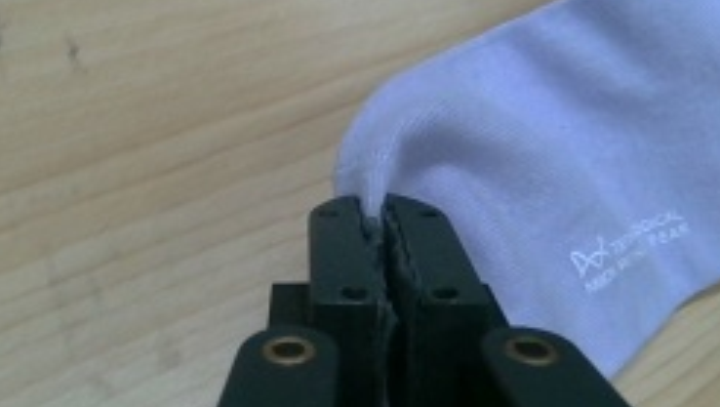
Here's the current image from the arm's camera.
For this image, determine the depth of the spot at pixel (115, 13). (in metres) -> Roughly 0.197 m from the viewpoint.
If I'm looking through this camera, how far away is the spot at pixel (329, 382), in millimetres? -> The spot at pixel (329, 382) sits about 66 mm away.
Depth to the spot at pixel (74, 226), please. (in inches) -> Roughly 6.3 in from the viewpoint.
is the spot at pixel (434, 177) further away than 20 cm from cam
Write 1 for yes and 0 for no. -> 0
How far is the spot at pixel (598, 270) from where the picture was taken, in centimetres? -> It's roughly 14.8 cm from the lens.
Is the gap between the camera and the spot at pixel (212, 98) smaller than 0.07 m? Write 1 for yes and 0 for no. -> 0
